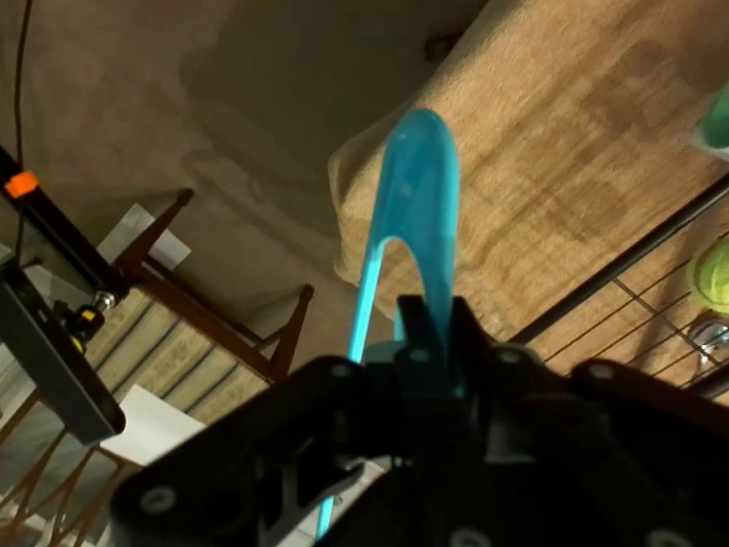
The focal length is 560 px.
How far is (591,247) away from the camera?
68.8cm

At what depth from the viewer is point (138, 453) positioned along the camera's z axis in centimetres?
145.7

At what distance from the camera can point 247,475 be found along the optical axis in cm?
9.0

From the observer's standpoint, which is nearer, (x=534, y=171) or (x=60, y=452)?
(x=534, y=171)

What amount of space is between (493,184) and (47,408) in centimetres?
132.9

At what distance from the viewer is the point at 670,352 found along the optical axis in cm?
74.5

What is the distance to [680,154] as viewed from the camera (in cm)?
61.9

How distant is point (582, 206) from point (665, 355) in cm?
24.7

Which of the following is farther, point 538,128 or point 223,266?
point 223,266

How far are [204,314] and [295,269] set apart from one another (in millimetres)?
415

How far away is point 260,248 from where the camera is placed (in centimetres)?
167.1

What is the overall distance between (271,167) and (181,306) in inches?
18.32

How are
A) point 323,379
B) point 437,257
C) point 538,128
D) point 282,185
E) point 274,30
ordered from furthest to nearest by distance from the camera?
point 282,185, point 274,30, point 538,128, point 437,257, point 323,379

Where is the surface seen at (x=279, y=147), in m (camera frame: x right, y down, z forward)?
(-0.229, -0.338, 1.486)

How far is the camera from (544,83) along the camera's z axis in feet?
1.936

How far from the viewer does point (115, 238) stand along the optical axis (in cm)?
171.2

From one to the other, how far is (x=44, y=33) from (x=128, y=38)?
23.9cm

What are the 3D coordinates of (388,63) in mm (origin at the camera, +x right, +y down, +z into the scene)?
(55, -500, 1335)

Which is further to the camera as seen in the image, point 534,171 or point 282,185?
point 282,185

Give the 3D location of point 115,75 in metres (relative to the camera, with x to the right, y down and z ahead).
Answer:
(-0.662, -0.525, 1.438)

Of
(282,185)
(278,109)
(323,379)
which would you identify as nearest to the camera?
(323,379)

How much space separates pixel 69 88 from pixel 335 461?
166.3 centimetres

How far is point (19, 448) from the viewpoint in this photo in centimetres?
135.0
